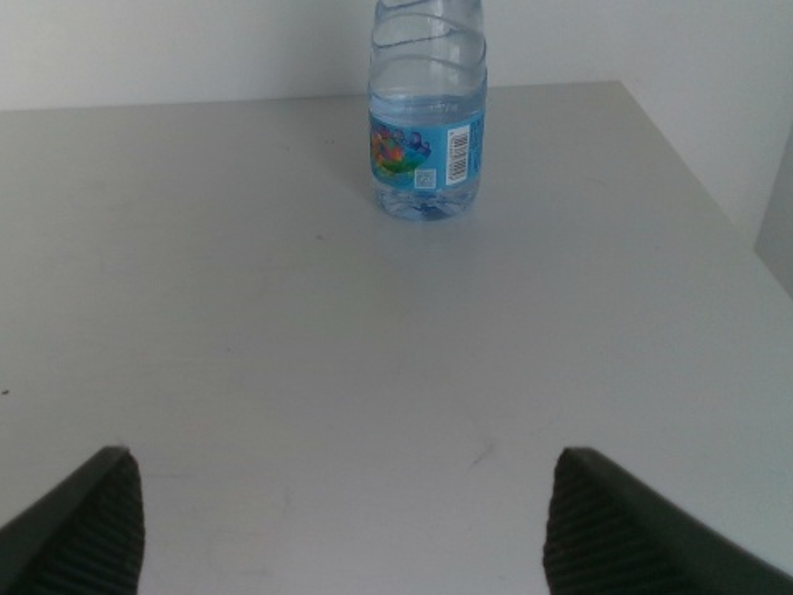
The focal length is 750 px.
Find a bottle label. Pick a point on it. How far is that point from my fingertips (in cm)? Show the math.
Where the fingertips would meet: pixel (348, 495), depth ≈ 11.9 cm
Bottle label: pixel (423, 156), depth ≈ 42.9 cm
Forward = object depth − fingertip depth = 42.9 − 11.9 = 31.0 cm
Right of the fingertips ≈ 6.1 cm
Down from the fingertips ≈ -11.2 cm
Distance = √(forward² + right² + down²) = √(31.0² + 6.1² + (-11.2)²) = 33.5 cm
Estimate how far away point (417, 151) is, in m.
0.429
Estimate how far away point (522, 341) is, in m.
0.365
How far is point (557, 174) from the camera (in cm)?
49.3
